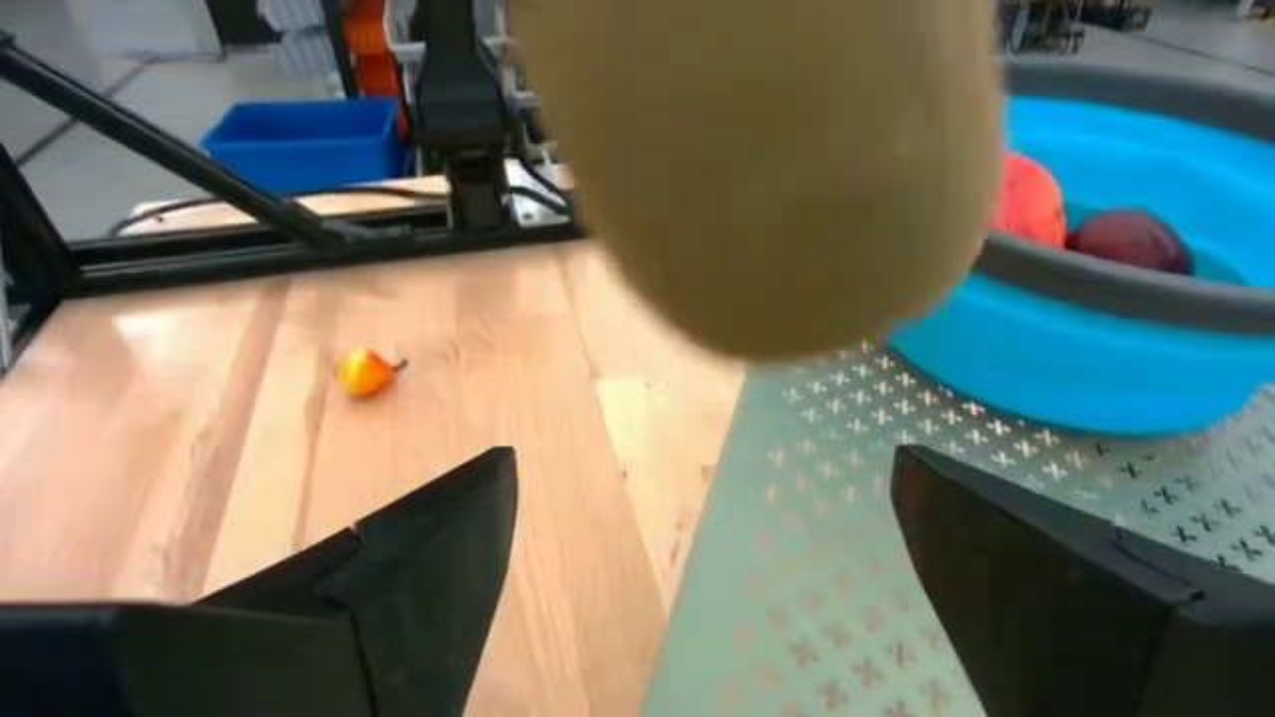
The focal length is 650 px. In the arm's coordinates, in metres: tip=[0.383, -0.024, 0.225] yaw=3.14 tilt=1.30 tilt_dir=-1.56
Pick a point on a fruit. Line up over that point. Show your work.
Fruit: pixel (767, 160)
Where the gripper would land: (692, 692)
Offset right in the picture ≈ 0.003 m
Offset up in the picture ≈ -0.016 m (as if seen from straight overhead; perspective puts the point's pixel above the landing spot)
Picture right, in the arm's axes = (cos(yaw), sin(yaw)) = (cos(3.14), sin(3.14)) = (-1.000, 0.002)
Picture up, in the arm's axes = (-sin(yaw), cos(yaw)) = (-0.002, -1.000)
Move = offset right · picture right + offset up · picture up = 0.003 · (-1.000, 0.002) + (-0.016) · (-0.002, -1.000) = (-0.003, 0.016) m
New position = tip + move = (0.383, -0.024) + (-0.003, 0.016) = (0.380, -0.008) m
Distance to move = √((-0.003)² + 0.016²) = 0.016 m
Lined up before the move (within 0.02 m)? 0.016 < 0.02, so yes
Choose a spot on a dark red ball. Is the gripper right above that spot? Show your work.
Dark red ball: pixel (1136, 239)
Where the gripper would land: (692, 692)
Offset right in the picture ≈ 0.174 m
Offset up in the picture ≈ 0.143 m
Picture right, in the arm's axes = (cos(yaw), sin(yaw)) = (cos(3.14), sin(3.14)) = (-1.000, 0.002)
Picture up, in the arm's axes = (-sin(yaw), cos(yaw)) = (-0.002, -1.000)
Move = offset right · picture right + offset up · picture up = 0.174 · (-1.000, 0.002) + 0.143 · (-0.002, -1.000) = (-0.174, -0.143) m
New position = tip + move = (0.383, -0.024) + (-0.174, -0.143) = (0.209, -0.167) m
Distance to move = √((-0.174)² + (-0.143)²) = 0.225 m
Lined up (within 0.02 m)? 0.225 ≥ 0.02, so no
